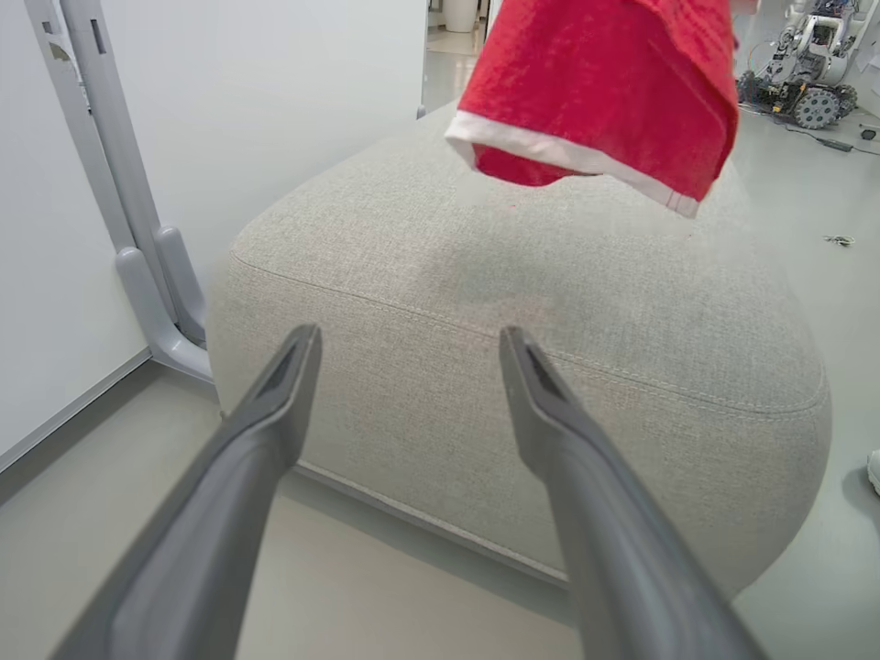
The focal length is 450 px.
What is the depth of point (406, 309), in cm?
35.9
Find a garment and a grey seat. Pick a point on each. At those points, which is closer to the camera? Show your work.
Garment: at (599, 97), depth ≈ 23.6 cm
Grey seat: at (412, 253), depth ≈ 38.7 cm
Comparison: 23.6 < 38.7
Closer to the camera: garment
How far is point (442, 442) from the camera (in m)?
0.36
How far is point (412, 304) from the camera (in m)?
0.36
